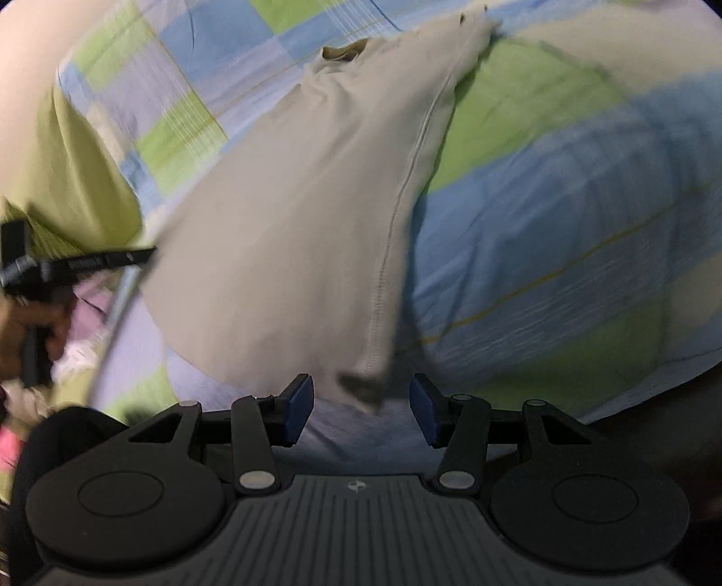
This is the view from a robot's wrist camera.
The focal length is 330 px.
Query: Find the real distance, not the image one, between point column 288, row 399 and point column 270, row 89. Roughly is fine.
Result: 0.57 m.
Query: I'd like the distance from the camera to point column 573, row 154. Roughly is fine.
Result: 0.14 m.
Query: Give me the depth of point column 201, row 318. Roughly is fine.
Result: 0.23 m.
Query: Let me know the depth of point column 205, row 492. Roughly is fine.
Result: 0.05 m.
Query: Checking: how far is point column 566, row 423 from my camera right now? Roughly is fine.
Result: 0.07 m.
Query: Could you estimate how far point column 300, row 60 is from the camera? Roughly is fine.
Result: 0.46 m.
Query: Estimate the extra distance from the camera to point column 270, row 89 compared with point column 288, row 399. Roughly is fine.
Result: 0.38 m.
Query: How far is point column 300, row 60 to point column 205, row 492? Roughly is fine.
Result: 0.62 m.
